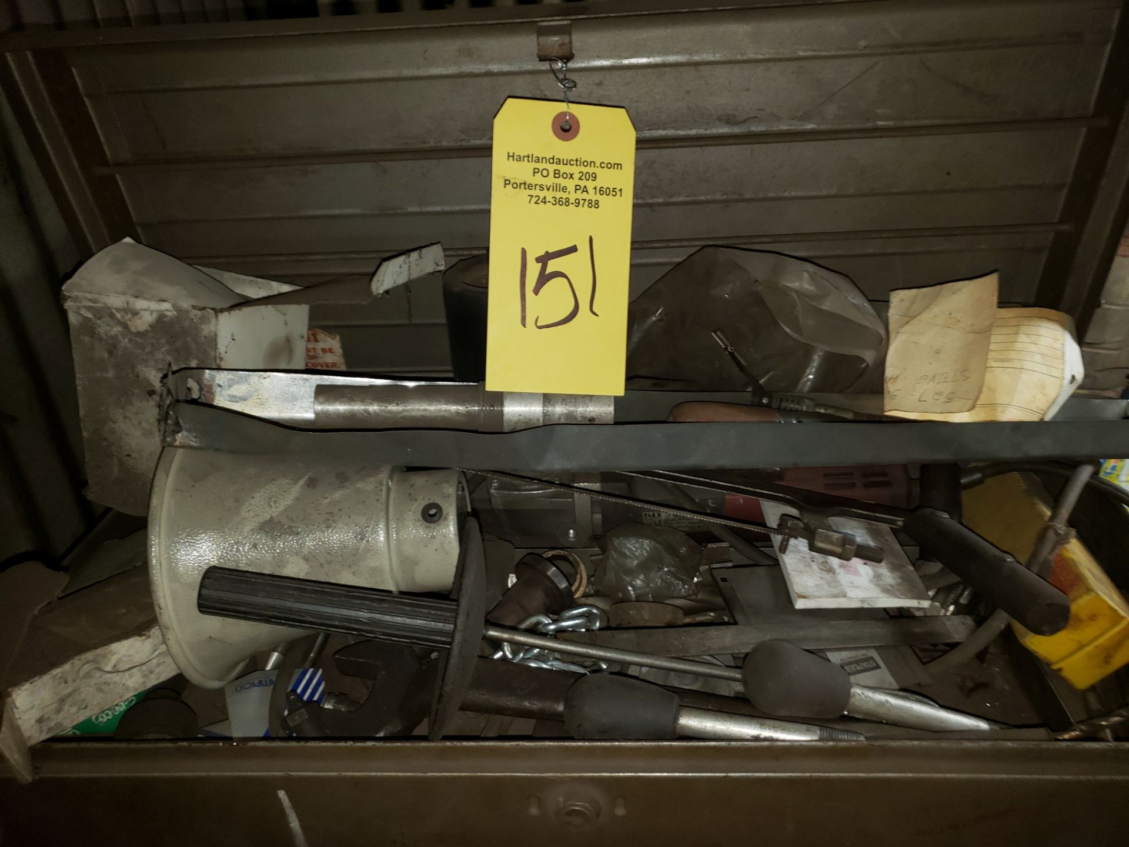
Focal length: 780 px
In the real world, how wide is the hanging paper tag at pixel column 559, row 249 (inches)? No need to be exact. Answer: 2 inches wide.
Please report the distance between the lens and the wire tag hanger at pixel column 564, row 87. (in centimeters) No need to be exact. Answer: Looks like 33 centimeters.
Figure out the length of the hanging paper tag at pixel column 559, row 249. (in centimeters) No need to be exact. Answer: Roughly 11 centimeters at its longest.
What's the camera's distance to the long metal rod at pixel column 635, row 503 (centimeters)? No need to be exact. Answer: Depth: 36 centimeters.
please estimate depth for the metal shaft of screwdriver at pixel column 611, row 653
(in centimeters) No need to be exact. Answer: Depth: 32 centimeters.
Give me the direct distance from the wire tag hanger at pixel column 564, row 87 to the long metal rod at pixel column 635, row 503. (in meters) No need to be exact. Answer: Estimated: 0.18 meters.
